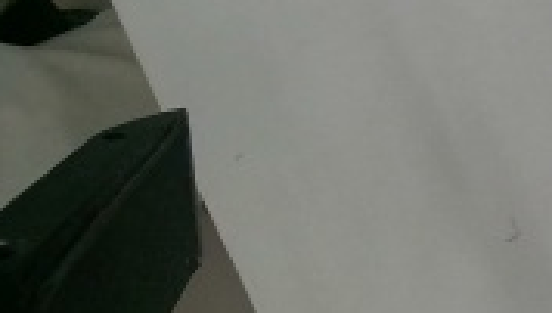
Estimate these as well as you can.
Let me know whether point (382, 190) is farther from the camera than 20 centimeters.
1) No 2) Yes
2) Yes
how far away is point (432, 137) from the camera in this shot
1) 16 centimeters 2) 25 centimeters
2) 25 centimeters
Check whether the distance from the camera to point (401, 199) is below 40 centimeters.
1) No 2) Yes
2) Yes
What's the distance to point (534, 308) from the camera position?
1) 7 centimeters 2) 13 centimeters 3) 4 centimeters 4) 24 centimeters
4) 24 centimeters
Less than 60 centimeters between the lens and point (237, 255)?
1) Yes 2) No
1) Yes
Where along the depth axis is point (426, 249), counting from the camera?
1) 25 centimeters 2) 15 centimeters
1) 25 centimeters
